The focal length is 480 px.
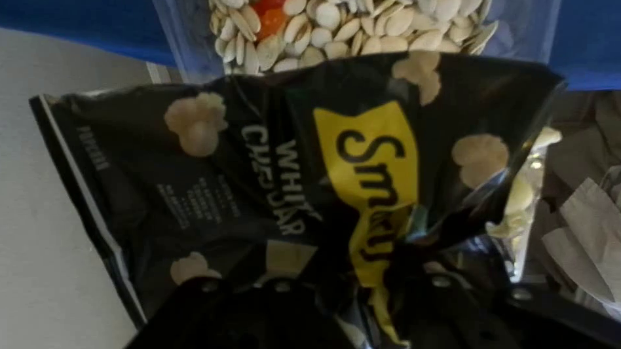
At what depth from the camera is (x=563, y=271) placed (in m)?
1.108

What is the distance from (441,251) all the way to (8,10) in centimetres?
29.3

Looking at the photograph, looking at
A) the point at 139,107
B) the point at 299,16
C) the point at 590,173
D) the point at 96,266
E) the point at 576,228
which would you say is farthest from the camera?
the point at 590,173

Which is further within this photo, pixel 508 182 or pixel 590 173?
pixel 590 173

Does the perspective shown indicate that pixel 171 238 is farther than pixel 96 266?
No

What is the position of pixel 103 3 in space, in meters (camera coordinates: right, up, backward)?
(-0.126, 0.104, -0.291)

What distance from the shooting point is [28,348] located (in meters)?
0.667

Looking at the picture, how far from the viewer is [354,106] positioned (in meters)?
0.128

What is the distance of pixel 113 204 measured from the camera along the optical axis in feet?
0.435

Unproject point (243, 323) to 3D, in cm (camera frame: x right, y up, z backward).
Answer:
(-1.5, -3.4, -10.6)

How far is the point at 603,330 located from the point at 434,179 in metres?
0.051

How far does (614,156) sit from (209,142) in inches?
48.35

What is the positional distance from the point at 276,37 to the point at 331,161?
0.153 meters

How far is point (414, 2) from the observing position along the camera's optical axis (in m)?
0.264

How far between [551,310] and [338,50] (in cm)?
19.0

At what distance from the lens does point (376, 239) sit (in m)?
0.139

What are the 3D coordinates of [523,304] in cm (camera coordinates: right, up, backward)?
(5.1, -3.1, -11.8)

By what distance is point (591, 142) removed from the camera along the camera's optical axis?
49.44 inches

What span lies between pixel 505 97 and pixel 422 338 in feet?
0.217

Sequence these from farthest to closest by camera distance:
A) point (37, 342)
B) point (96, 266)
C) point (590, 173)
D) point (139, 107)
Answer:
point (590, 173) > point (96, 266) > point (37, 342) > point (139, 107)

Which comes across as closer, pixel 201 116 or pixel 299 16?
pixel 201 116

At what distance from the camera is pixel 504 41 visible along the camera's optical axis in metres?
0.284

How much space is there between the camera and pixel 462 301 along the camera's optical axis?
0.383 ft
